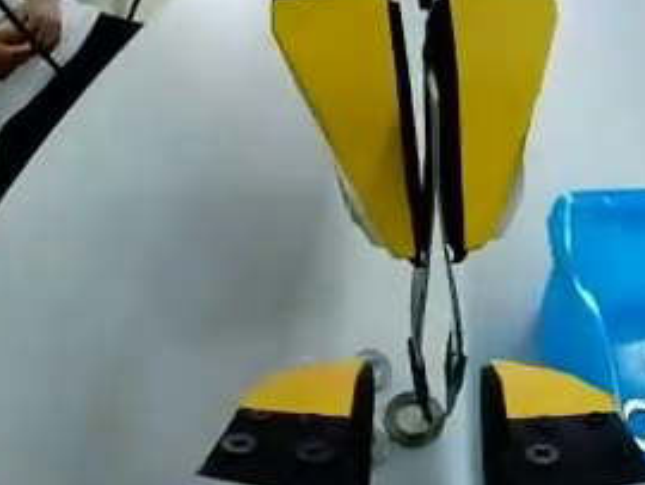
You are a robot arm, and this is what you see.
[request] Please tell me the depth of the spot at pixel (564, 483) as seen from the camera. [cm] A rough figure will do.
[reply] 7 cm
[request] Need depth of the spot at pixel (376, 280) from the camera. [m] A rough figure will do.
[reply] 0.19 m
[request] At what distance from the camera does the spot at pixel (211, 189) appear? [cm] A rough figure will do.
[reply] 23 cm
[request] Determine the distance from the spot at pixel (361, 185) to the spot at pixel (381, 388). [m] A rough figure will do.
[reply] 0.10 m
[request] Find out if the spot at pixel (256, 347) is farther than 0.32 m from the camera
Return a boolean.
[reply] false
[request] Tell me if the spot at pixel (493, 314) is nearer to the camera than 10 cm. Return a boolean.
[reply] false
